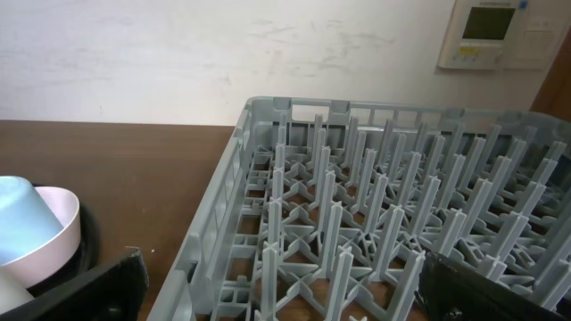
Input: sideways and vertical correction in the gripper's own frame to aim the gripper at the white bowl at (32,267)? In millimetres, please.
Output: 227 millimetres to the left; 126 millimetres down
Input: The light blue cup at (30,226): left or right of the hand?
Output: left
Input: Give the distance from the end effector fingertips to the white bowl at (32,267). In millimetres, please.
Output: 287 millimetres
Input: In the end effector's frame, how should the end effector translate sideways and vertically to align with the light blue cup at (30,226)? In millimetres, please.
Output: 231 millimetres to the left; 93 millimetres down
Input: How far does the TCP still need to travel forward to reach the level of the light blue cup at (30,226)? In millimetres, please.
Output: 139 millimetres
